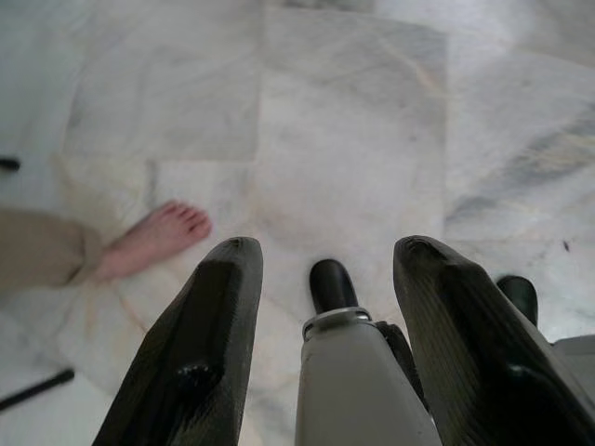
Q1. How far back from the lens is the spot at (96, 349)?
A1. Roughly 69.2 cm.

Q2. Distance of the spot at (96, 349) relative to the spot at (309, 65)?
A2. Roughly 65.0 cm.

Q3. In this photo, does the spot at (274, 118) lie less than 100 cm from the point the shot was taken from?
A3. Yes.

